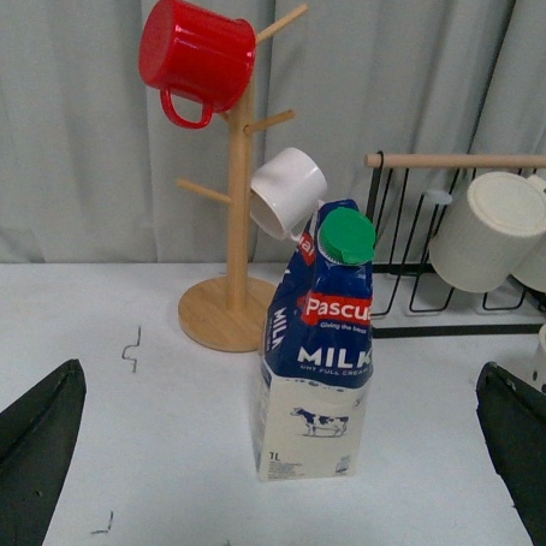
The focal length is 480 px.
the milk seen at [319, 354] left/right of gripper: right
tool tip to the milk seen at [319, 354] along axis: 139 mm
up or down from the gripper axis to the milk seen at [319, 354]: down
